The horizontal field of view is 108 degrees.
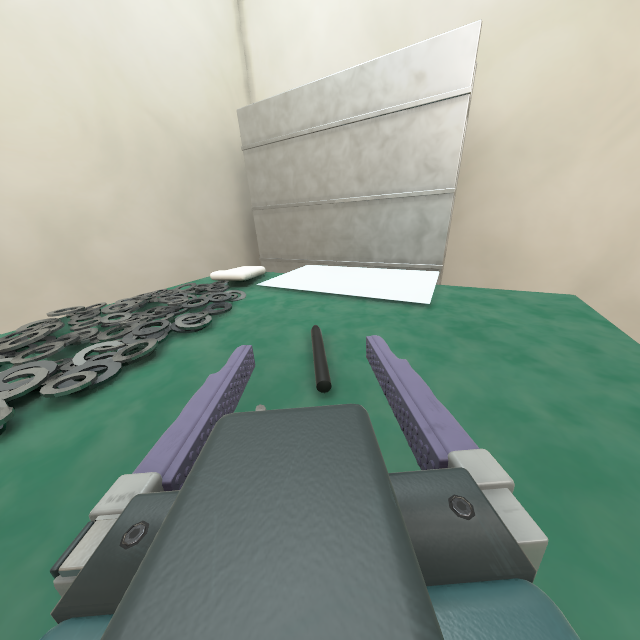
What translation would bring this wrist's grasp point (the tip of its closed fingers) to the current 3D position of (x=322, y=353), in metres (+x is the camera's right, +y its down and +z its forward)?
(0.010, 0.018, 0.113)

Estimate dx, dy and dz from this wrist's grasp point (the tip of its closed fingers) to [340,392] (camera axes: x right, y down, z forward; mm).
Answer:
(28, 53, 72)

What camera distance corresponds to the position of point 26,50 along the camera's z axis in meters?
0.641

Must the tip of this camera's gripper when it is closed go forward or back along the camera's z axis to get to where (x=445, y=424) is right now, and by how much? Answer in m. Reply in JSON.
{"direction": "back", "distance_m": 0.085}

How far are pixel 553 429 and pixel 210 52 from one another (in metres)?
1.740

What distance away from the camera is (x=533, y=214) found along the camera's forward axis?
937 millimetres

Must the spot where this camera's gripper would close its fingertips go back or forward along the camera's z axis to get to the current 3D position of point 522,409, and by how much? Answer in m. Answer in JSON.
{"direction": "forward", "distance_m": 0.039}

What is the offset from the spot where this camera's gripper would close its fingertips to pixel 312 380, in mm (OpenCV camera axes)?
(-1, 45, 92)

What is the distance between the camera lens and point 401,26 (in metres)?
0.909

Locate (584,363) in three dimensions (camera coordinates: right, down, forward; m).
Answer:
(0.297, 0.049, 0.259)

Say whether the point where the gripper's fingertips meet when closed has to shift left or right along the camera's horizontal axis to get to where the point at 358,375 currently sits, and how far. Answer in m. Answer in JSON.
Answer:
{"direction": "right", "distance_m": 0.051}

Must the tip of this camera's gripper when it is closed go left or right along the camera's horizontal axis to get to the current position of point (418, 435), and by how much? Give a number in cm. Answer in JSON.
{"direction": "right", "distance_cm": 4.3}

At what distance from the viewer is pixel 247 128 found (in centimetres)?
101.6

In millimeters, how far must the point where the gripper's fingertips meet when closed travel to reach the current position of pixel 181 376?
201

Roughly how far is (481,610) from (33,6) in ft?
4.486

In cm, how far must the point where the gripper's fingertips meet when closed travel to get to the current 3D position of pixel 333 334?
19.0

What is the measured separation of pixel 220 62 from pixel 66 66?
0.690 meters

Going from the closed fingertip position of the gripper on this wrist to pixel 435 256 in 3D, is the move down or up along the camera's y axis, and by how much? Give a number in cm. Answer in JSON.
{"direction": "up", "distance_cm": 25.9}

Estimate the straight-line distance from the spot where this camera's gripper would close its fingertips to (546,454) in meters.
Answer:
0.188

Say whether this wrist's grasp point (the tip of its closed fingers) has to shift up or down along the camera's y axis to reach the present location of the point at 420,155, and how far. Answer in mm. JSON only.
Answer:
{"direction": "up", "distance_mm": 569}
